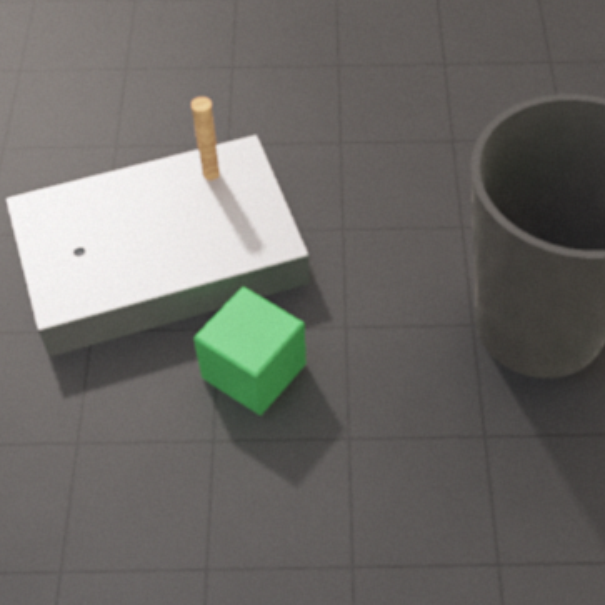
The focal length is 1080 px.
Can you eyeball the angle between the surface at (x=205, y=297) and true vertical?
0°

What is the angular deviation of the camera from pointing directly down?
36°

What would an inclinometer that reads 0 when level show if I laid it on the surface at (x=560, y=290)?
83°

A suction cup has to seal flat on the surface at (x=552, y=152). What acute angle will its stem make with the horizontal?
7°

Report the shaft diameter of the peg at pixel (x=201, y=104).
0.8 centimeters

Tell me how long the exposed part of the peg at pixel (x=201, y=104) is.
4.2 centimeters

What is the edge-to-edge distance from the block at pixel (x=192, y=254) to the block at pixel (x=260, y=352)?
1.4 centimeters

